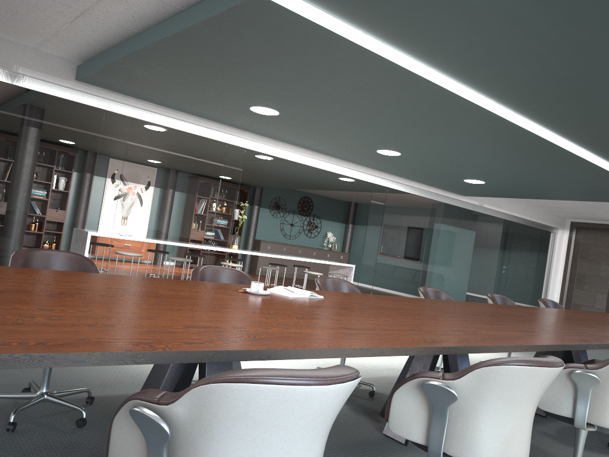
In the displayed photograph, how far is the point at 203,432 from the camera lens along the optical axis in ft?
3.38

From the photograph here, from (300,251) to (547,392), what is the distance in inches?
429

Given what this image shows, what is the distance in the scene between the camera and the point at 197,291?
7.87 ft

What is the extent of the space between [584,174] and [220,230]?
3.62 metres

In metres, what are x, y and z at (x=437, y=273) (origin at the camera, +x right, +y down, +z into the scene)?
(2.01, 0.68, 7.96)

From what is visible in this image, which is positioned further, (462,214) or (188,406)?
(462,214)

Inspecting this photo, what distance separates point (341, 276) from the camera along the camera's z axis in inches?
357

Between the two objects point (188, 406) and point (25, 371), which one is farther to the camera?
point (25, 371)

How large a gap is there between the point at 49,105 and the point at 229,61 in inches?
79.6

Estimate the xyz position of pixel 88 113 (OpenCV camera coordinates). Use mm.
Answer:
(-1889, -1008, 4622)

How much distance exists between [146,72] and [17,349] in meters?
3.13

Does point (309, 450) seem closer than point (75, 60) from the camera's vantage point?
Yes

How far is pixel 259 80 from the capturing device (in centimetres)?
358

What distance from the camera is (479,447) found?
5.41 feet

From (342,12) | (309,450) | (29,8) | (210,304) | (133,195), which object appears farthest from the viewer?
(133,195)

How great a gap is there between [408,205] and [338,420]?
15.5ft

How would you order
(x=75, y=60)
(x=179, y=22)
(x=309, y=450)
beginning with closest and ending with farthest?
(x=309, y=450) < (x=179, y=22) < (x=75, y=60)

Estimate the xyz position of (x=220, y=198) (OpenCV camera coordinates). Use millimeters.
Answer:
(-876, -315, 5531)

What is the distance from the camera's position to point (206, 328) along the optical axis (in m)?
1.58

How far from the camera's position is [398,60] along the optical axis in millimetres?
2775

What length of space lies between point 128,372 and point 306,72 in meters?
2.20

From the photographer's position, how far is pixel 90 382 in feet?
10.0

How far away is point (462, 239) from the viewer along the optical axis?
830cm
